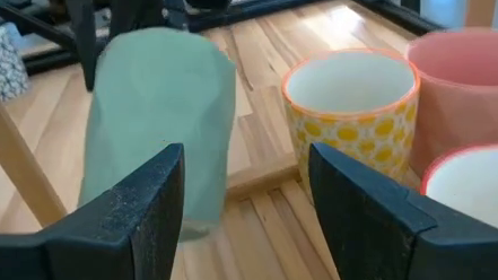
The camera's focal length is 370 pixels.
<question>If the yellow-patterned mug at pixel (350, 120) were slid left in the camera's view with the gripper held still, would the two get closer?
(A) no
(B) yes</question>
<answer>(B) yes</answer>
<question>From the wrist camera's view, if the gripper slides left, is it moving toward or away from the yellow-patterned mug at pixel (350, 120)?
(A) away from
(B) toward</question>
<answer>(A) away from</answer>
